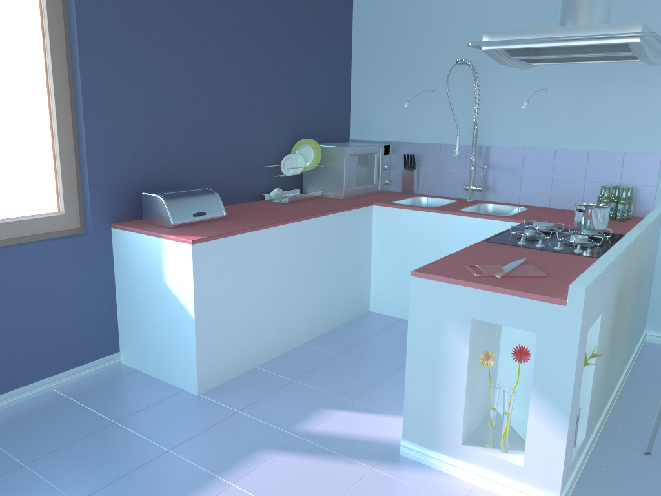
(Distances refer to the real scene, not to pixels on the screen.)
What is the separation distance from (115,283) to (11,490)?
3.77ft

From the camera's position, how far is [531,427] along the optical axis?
194cm

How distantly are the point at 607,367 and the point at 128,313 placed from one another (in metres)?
2.27

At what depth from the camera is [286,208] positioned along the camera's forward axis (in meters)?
3.46

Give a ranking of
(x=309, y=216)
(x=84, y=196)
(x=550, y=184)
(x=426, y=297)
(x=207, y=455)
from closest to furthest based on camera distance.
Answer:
(x=426, y=297) → (x=207, y=455) → (x=84, y=196) → (x=309, y=216) → (x=550, y=184)

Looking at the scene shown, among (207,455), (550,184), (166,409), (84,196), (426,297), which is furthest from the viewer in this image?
(550,184)

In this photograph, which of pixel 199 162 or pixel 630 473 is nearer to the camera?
pixel 630 473

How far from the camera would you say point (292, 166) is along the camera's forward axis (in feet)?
12.2

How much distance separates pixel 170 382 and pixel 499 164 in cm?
248

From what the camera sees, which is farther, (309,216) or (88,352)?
(309,216)

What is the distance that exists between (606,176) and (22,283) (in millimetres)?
3225

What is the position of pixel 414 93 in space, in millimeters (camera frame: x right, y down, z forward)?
(604, -1108, 4103)

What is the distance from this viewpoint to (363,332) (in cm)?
353

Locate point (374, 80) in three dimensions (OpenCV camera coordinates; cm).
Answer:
(33, -125, 427)

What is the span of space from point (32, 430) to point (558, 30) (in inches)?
105

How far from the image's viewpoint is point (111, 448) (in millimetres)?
2272

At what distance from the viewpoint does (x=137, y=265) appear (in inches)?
111

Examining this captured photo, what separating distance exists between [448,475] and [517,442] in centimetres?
28

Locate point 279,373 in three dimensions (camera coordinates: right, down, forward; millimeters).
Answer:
(-261, 648, 2954)

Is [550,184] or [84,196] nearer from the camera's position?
[84,196]

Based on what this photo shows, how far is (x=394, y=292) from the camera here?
3785 mm

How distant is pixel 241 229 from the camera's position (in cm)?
280

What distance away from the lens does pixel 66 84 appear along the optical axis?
2.63 metres
